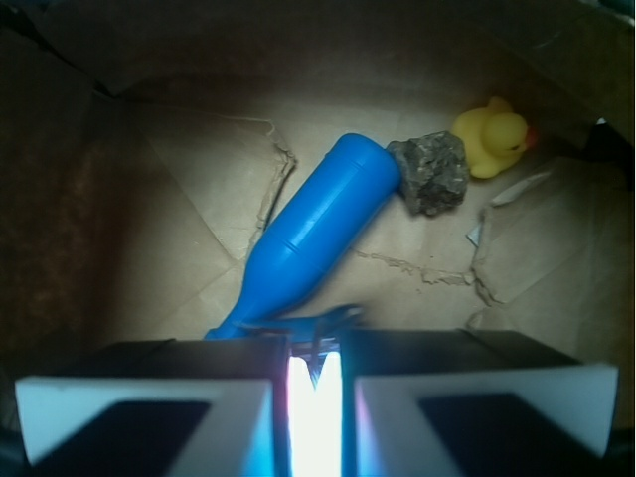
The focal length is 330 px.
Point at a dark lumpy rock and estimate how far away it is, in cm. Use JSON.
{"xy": [434, 172], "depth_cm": 13.2}
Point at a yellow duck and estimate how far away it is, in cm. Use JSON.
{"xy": [494, 137], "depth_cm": 13.1}
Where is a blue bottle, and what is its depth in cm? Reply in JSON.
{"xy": [318, 224], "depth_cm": 13.1}
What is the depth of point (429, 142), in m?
0.126
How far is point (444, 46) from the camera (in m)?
0.131
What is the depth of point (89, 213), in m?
0.160
